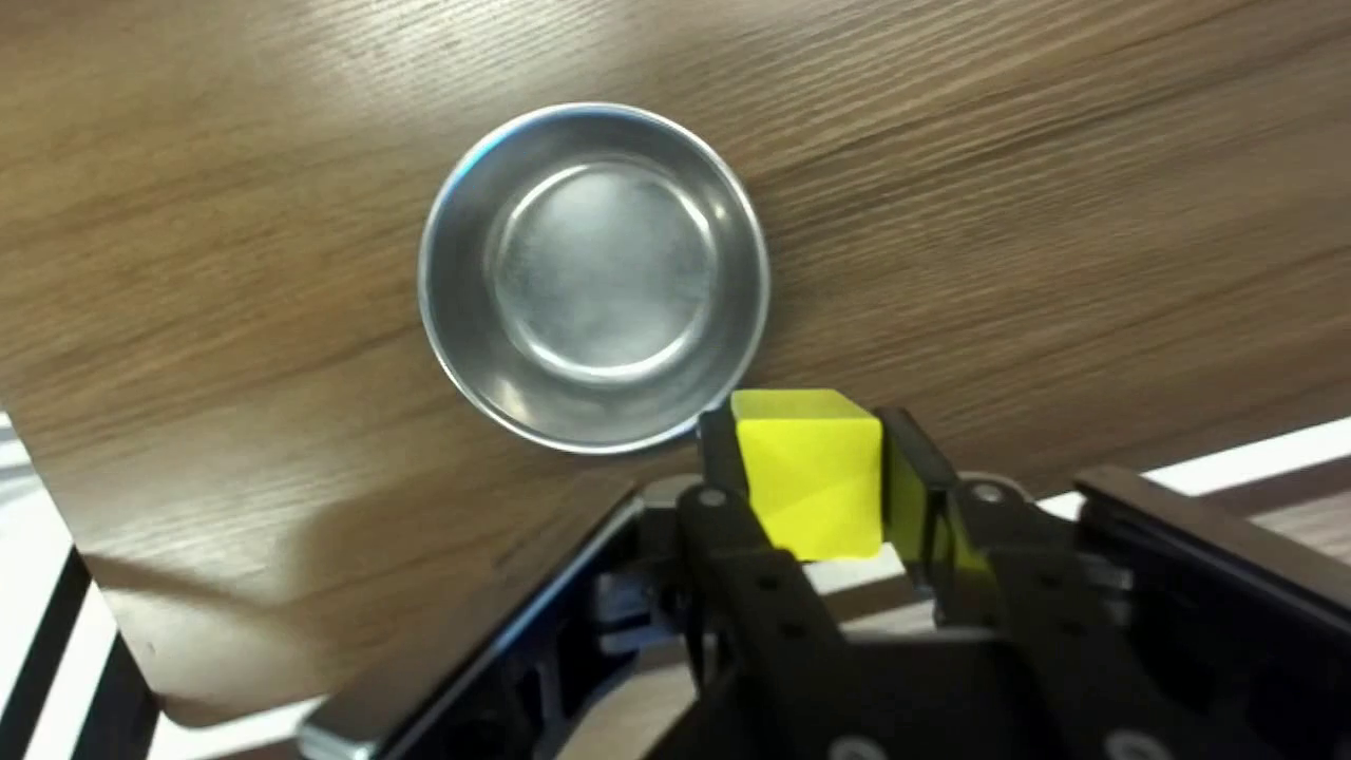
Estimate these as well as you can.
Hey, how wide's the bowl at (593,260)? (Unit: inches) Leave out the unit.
4.9

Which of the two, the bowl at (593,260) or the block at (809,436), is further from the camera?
bowl

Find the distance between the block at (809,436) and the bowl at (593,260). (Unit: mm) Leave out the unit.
166

